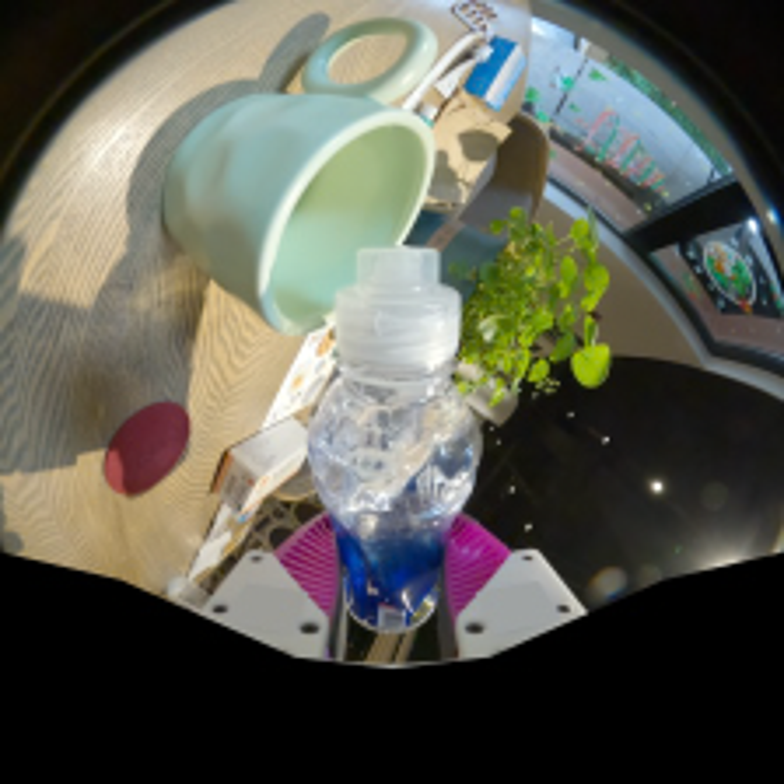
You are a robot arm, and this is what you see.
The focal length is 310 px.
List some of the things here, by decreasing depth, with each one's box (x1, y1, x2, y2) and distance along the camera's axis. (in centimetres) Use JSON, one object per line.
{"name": "small cardboard box", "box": [214, 420, 308, 522], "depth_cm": 32.9}
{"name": "light green pot", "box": [164, 21, 438, 336], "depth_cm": 6.3}

